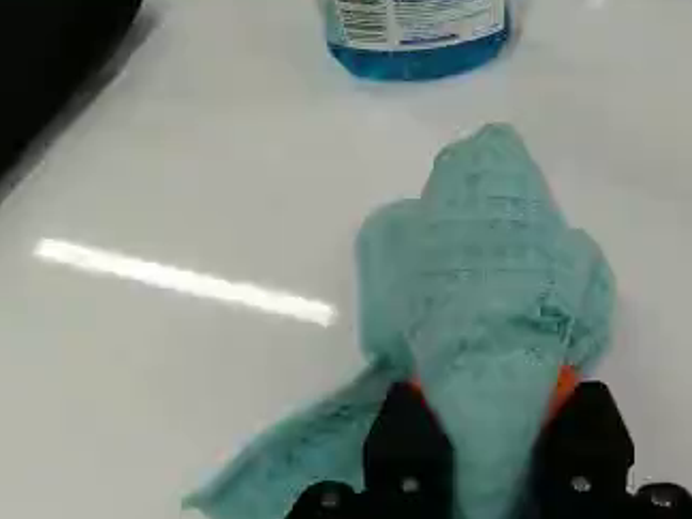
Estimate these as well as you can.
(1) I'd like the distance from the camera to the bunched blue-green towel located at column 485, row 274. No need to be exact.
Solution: 16 cm
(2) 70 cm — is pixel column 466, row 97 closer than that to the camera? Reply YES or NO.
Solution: YES
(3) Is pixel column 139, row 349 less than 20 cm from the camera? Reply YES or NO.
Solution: NO
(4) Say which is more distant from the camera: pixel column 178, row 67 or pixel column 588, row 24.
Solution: pixel column 178, row 67
